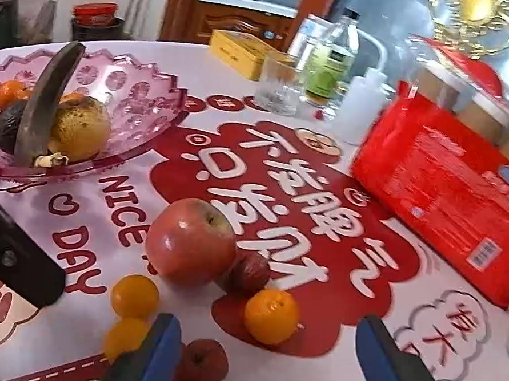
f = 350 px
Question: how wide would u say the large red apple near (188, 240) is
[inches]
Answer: ~2.5 in.

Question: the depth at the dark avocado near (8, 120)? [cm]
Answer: ~25.4 cm.

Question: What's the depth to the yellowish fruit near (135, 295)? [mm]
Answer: ~216 mm.

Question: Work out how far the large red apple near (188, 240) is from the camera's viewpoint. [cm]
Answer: ~23.7 cm.

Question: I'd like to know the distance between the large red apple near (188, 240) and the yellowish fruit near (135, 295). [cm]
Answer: ~5.3 cm.

